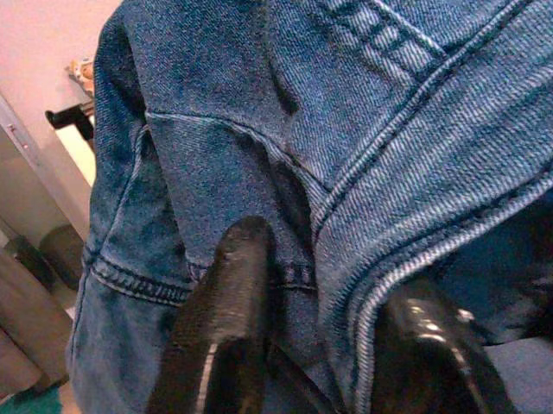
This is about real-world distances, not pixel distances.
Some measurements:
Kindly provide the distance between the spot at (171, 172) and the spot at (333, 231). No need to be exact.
6 cm.
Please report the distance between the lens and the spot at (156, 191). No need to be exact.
13 cm.
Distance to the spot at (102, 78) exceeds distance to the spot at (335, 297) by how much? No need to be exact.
4 cm.
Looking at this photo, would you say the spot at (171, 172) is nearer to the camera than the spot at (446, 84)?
No.
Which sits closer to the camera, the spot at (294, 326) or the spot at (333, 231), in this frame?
The spot at (333, 231).
